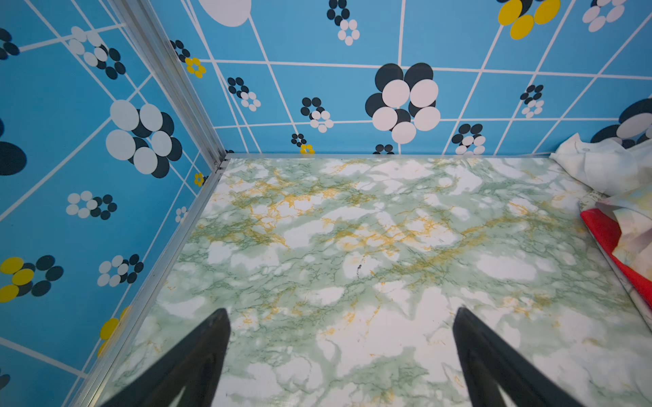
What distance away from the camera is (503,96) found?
0.464 m

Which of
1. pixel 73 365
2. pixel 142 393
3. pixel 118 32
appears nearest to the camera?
pixel 142 393

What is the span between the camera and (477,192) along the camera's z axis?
0.457 metres

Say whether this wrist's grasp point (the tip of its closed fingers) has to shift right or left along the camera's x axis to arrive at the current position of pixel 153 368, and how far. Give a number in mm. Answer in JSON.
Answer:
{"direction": "left", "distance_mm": 50}

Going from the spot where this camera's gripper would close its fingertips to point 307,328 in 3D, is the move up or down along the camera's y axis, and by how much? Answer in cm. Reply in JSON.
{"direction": "down", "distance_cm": 13.3}

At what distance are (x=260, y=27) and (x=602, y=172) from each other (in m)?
0.681

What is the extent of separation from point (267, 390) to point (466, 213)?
40.6cm

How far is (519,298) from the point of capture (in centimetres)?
33.1

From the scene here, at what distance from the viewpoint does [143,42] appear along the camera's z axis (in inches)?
15.56

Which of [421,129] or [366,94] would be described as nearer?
[366,94]

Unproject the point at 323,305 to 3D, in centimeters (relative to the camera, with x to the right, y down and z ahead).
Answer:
(-2.3, 16.3, 34.0)

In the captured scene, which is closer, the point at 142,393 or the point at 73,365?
the point at 142,393

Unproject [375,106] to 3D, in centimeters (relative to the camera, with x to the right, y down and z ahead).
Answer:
(7.8, -16.9, 49.5)

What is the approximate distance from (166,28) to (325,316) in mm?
547

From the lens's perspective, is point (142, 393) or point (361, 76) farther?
point (361, 76)

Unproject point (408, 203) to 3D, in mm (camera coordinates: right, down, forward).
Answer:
(135, 26, 450)

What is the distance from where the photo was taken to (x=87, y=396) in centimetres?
30.0

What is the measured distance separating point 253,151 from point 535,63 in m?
0.625

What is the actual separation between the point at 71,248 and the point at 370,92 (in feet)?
1.734

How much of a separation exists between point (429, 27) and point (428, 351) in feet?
1.543

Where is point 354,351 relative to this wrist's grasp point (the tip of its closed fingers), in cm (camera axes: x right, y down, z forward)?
(2.0, 15.0, 20.8)

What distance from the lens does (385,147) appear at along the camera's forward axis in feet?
1.848

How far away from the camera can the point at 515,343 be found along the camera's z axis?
29.7 centimetres

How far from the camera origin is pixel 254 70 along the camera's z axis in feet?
1.513

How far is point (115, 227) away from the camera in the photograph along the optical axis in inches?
14.18

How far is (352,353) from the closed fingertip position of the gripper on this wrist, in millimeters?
257

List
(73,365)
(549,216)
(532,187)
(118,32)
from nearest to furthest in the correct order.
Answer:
(73,365), (118,32), (549,216), (532,187)
